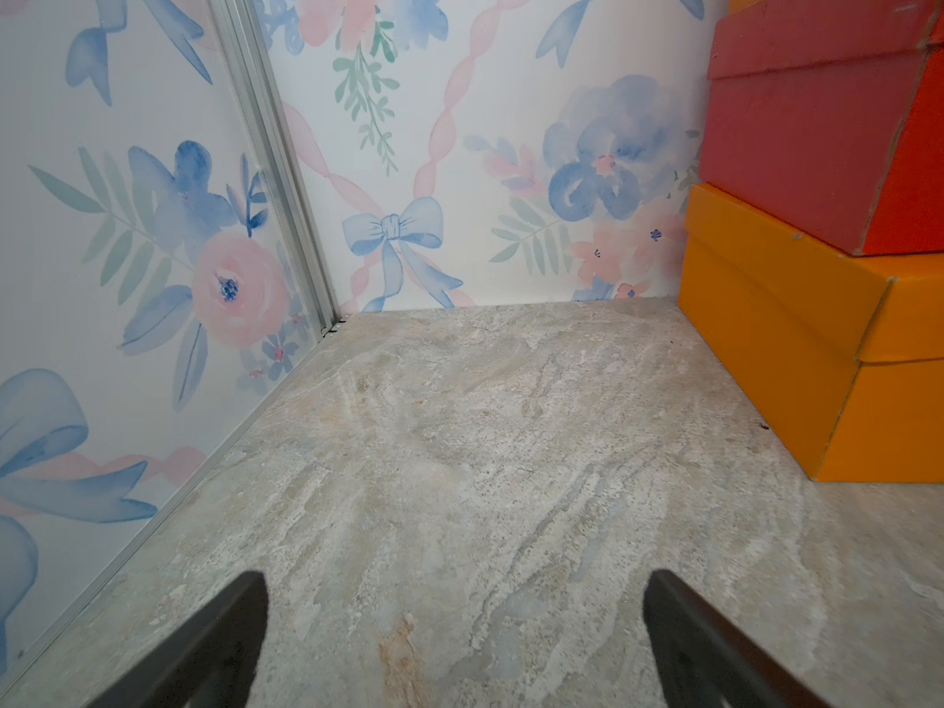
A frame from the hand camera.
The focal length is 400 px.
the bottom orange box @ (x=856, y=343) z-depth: 0.190 metres.
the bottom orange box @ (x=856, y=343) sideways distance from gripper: Right 0.191 metres.
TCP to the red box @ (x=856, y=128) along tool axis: 0.150 metres.
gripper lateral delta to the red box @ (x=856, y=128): Right 0.187 metres.
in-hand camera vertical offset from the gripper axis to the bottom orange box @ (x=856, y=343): Up 0.010 metres.
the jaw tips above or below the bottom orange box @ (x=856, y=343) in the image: Below.
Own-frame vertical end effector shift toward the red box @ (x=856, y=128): Up.
